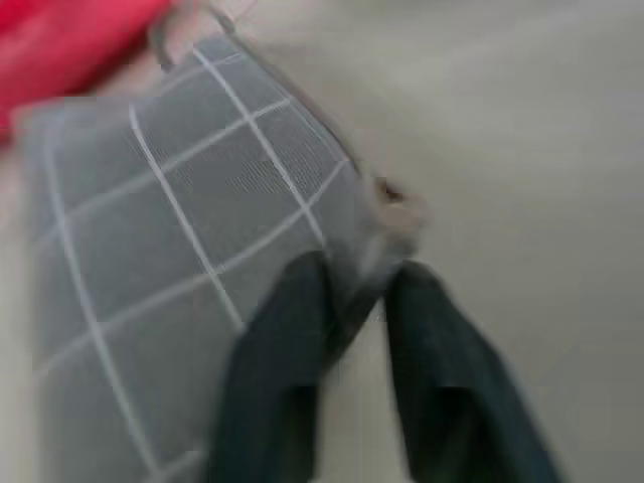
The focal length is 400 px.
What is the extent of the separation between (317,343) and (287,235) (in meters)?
0.044

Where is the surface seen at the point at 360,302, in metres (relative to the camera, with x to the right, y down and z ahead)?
(0.008, 0.012, 0.082)

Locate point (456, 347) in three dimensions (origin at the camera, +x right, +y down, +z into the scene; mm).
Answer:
(22, 17, 65)

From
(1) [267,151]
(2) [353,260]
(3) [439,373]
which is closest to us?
(3) [439,373]

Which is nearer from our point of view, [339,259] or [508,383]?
[508,383]

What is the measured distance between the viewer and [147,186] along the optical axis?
0.127m

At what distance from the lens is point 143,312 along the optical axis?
0.106 m

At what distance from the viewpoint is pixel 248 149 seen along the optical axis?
0.121 meters

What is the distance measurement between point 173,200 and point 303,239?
1.84 inches

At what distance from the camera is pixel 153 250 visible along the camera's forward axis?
0.115 m

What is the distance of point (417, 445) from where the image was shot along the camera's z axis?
6.8cm

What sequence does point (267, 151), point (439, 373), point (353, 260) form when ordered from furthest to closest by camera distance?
point (267, 151)
point (353, 260)
point (439, 373)

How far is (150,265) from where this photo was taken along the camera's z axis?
112mm

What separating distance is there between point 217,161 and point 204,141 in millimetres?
11

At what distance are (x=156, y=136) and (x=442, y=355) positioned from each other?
11.9 centimetres

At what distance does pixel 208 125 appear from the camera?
5.12 inches

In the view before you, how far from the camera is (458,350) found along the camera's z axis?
6.4 centimetres

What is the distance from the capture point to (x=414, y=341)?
0.067 meters

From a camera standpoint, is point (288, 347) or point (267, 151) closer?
point (288, 347)

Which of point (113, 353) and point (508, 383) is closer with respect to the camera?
point (508, 383)

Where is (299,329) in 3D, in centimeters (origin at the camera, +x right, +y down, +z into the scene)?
(-0.4, 1.5, 6.8)

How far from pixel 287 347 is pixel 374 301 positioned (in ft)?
0.084
